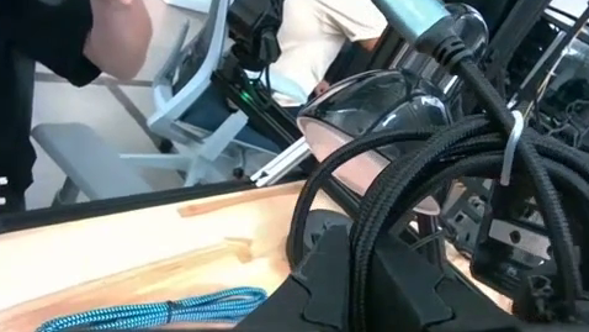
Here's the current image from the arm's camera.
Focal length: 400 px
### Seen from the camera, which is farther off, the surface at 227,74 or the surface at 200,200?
surface at 227,74

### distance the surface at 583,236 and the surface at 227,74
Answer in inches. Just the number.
26.5

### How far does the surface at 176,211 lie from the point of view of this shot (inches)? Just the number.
16.6

